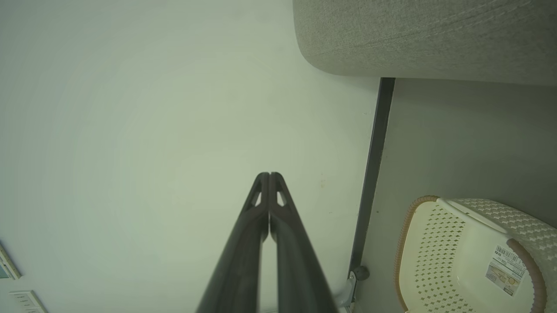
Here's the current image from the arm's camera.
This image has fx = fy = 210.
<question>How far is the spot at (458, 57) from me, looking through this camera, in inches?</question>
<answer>about 6in</answer>
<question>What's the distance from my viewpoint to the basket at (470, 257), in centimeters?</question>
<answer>about 46cm</answer>
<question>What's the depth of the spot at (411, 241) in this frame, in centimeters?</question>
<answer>about 47cm</answer>
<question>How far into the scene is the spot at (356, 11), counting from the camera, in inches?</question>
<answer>about 9in</answer>
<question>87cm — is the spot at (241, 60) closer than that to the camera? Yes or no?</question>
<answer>yes</answer>
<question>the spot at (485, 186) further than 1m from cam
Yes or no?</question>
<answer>no</answer>
